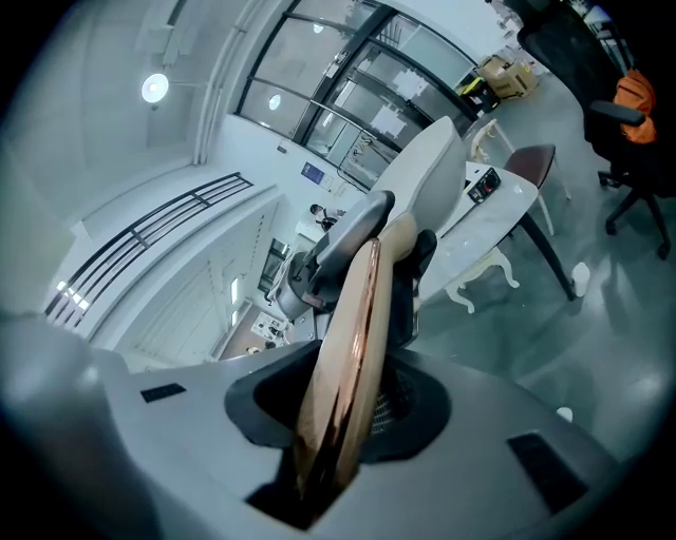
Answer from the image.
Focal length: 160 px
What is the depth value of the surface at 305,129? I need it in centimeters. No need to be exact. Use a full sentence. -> From the lens, the surface at 305,129 is about 243 centimeters away.
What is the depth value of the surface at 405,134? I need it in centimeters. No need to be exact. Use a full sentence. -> From the lens, the surface at 405,134 is about 220 centimeters away.
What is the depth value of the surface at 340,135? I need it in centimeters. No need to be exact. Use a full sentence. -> From the lens, the surface at 340,135 is about 245 centimeters away.
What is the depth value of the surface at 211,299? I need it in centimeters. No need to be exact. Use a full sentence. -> From the lens, the surface at 211,299 is about 304 centimeters away.
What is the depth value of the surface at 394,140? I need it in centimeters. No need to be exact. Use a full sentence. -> From the lens, the surface at 394,140 is about 231 centimeters away.
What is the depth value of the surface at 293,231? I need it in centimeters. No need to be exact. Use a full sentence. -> From the lens, the surface at 293,231 is about 376 centimeters away.
